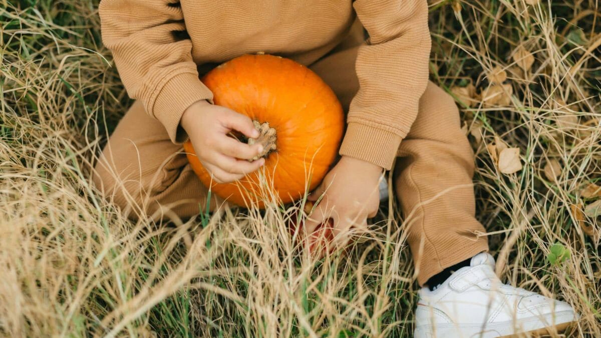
<question>Estimate how far from the lens the ribbed cuff at (178, 102) is. Give it in cm.</question>
<answer>~80.2 cm</answer>
<question>i wonder if the ribbed cuff at (178, 102) is wider than 9 cm
Answer yes or no.</question>
<answer>No</answer>
<question>Can you estimate how far the black sock at (445, 274) is from the orange pumpkin at (280, 125), in cm?</question>
<answer>~26.1 cm</answer>
<question>The orange pumpkin at (280, 125) width, in cm?</question>
<answer>~17.3 cm</answer>
<question>depth from camera for the black sock at (445, 274)
Give it in cm.</question>
<answer>~83.7 cm</answer>
